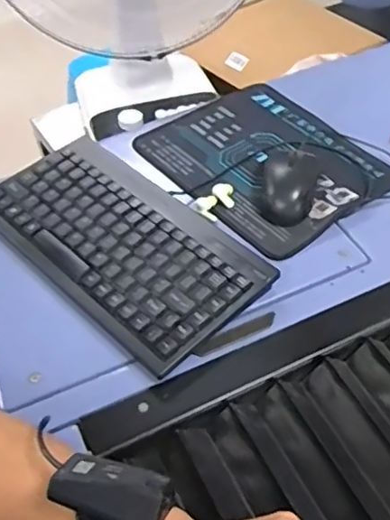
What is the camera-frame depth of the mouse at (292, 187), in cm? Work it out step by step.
Edges: (288, 150), (288, 227)
True span across the line of sight ≈ 8.1 cm
Apparent span = 227 - 150 = 77 px
Focal length ≈ 610 px
Distance = focal length · true span / apparent span = 610 · 8.1 / 77 = 64.2 cm
